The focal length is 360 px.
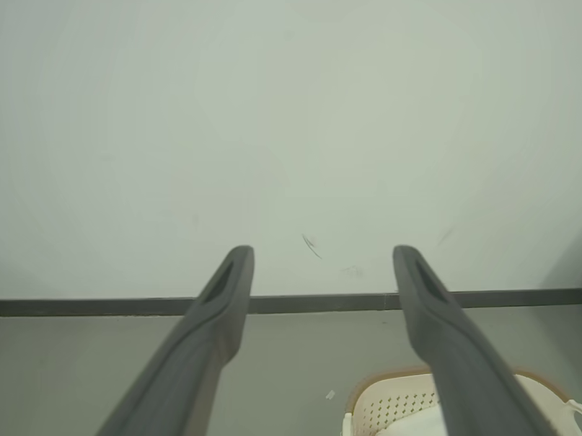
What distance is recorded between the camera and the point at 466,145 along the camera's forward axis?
540 millimetres

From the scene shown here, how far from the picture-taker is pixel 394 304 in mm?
735

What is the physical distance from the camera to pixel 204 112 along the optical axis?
1.786ft

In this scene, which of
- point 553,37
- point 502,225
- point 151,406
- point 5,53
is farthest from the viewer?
point 502,225

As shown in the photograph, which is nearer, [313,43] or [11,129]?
[313,43]

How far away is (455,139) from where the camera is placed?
21.09 inches

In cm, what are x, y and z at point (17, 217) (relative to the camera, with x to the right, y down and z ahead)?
(-48.9, -0.1, 67.6)

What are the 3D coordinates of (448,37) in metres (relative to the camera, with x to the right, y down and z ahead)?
(0.216, -0.248, 0.456)

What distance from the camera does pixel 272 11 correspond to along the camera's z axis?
18.05 inches

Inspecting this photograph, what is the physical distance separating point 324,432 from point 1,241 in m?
0.681

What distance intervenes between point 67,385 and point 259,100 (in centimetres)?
58.4

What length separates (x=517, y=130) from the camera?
0.519m

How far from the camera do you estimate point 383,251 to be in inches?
26.45

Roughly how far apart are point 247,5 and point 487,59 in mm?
340

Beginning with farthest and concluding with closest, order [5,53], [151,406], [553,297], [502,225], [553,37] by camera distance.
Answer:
[553,297] → [502,225] → [5,53] → [553,37] → [151,406]

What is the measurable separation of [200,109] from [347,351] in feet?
1.625

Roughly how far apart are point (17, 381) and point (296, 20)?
75.5 centimetres

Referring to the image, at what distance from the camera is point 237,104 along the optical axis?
21.01 inches

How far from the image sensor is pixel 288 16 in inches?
18.12

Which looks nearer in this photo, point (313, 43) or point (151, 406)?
point (151, 406)

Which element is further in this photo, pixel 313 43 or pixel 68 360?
pixel 68 360

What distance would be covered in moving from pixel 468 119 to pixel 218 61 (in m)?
0.382

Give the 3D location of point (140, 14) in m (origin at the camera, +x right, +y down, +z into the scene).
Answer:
(-0.199, -0.269, 0.475)
